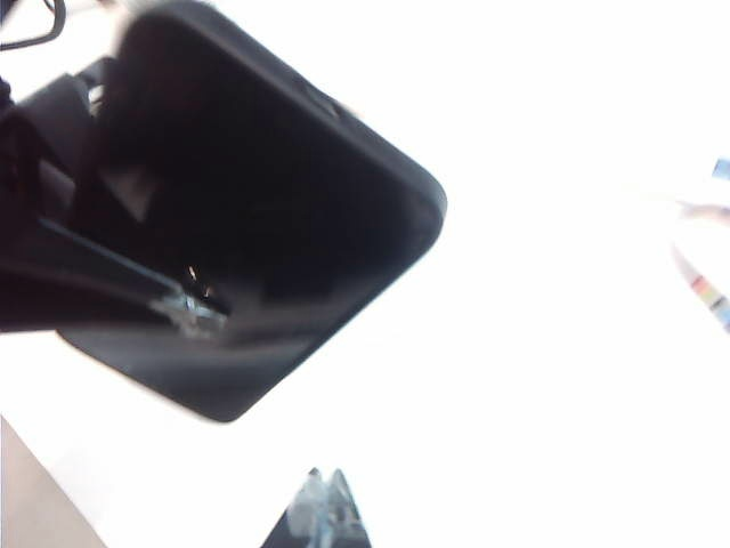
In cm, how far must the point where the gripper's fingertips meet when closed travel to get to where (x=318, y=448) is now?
18.1

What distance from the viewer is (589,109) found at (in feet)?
0.885

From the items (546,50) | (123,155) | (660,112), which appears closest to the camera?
(123,155)

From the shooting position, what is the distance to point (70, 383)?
32.8 centimetres

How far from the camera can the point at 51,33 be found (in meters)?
0.461

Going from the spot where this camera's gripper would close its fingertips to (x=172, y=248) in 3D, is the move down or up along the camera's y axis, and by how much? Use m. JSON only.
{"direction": "up", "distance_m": 0.044}

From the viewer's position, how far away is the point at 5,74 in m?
0.464

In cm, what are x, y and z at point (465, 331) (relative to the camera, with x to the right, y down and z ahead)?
(4.8, 3.0, 26.2)

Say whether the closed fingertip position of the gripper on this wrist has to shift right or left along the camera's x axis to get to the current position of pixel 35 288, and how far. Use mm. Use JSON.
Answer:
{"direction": "left", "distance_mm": 89}

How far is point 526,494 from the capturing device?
0.232 metres

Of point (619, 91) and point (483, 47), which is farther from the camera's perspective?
point (483, 47)

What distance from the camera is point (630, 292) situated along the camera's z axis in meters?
0.243

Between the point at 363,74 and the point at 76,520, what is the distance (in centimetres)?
31.2

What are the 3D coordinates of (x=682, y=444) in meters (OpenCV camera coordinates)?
(0.131, 0.072, 0.219)

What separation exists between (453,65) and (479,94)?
1.06 inches

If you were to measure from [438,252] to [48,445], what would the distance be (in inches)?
10.41

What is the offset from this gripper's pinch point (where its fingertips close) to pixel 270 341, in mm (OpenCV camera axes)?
(-24, -14, 76)

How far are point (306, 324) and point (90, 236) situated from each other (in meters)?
0.066

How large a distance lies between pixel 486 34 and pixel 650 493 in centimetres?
25.2

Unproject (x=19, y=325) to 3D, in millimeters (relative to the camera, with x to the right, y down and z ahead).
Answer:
(-111, 17, 165)

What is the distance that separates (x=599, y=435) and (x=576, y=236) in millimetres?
94

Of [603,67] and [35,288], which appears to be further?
[603,67]

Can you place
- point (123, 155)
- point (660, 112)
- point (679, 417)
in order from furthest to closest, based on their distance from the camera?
point (660, 112), point (679, 417), point (123, 155)

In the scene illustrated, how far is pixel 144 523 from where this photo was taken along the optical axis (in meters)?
0.284

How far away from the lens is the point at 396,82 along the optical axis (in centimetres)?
31.6

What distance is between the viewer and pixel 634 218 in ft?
0.826
